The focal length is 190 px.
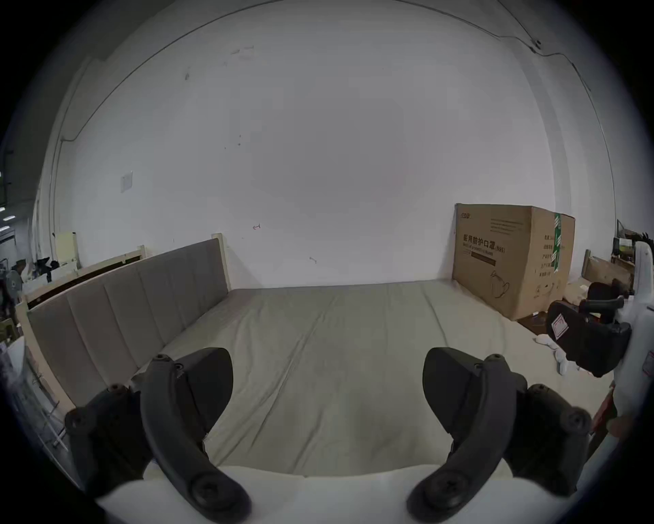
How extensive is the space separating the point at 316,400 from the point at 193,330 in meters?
0.640

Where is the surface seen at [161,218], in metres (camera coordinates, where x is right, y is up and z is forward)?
(-1.287, 0.344, 1.116)

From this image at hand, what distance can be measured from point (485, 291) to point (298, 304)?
0.982 metres

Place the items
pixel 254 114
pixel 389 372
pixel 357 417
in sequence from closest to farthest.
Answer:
pixel 357 417
pixel 389 372
pixel 254 114

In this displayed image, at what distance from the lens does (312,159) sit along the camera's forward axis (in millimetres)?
1003

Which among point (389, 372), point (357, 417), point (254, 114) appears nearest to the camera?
point (357, 417)

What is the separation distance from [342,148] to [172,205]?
1.257m

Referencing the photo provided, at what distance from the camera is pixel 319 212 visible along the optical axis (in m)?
1.082

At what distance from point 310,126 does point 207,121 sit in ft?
2.460

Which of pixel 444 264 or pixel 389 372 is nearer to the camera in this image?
pixel 389 372

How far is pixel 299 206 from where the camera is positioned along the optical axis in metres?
1.078

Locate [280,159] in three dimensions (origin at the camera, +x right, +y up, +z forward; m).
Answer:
(-0.275, 0.601, 1.010)

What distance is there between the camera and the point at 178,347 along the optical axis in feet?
1.865

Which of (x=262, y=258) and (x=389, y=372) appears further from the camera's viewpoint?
(x=262, y=258)

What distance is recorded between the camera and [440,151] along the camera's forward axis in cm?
93.3

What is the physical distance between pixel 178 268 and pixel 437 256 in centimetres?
144.1

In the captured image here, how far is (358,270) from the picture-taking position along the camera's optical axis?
3.798 feet

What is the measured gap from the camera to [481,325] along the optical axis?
59.4 cm

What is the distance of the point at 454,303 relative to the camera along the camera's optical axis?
0.805 metres

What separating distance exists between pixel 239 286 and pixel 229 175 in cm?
72.6

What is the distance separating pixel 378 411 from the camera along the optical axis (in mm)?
353

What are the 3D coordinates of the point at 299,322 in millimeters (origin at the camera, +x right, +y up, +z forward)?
(-116, -246, 772)
